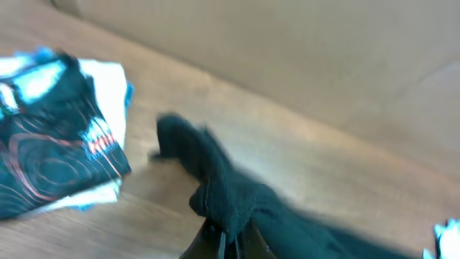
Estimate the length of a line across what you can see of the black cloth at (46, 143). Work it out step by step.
Real size ≈ 21.2 cm
Endpoints: (20, 73), (66, 195)
Apparent size = √((66 - 20)² + (195 - 73)²) = 130 px
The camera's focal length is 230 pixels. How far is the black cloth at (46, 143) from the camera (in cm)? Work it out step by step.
Depth = focal length × real size / apparent size = 230 × 21.2 / 130 = 37.5 cm
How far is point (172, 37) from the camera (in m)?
0.590
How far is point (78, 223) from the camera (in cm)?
41.9
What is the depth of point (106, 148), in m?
0.391
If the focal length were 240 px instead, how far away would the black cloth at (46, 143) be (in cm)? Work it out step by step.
Depth = focal length × real size / apparent size = 240 × 21.2 / 130 = 39.1 cm
